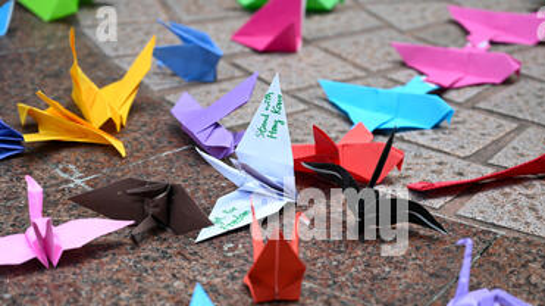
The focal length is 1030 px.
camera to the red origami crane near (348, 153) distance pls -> 1027 mm
